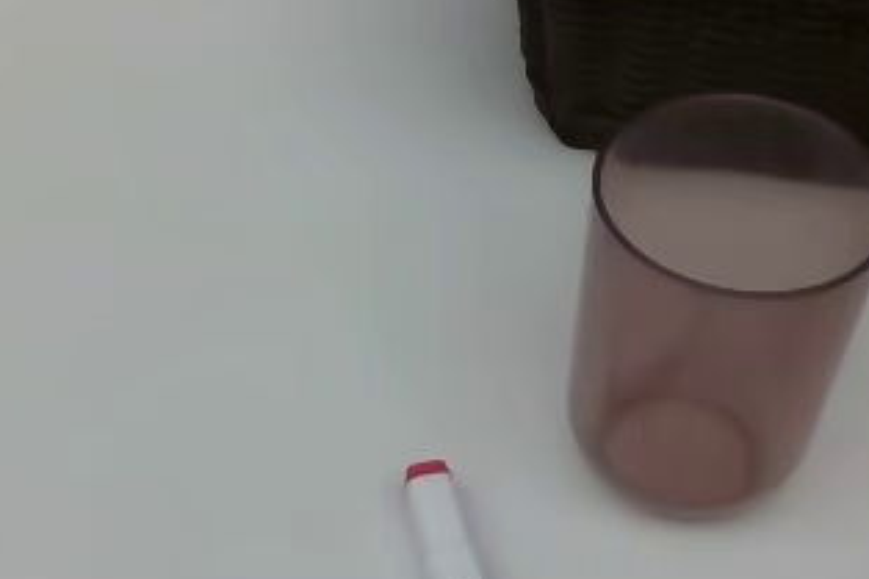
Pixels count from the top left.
Is the translucent mauve cup @ (743, 223)'s width under 0.03 m?
A) No
B) Yes
A)
The translucent mauve cup @ (743, 223) — how long is it?
A) 0.029 m
B) 0.053 m
C) 0.175 m
D) 0.097 m
D)
From where this photo was taken, how far away is the translucent mauve cup @ (743, 223)?
A) 0.215 m
B) 0.371 m
B)
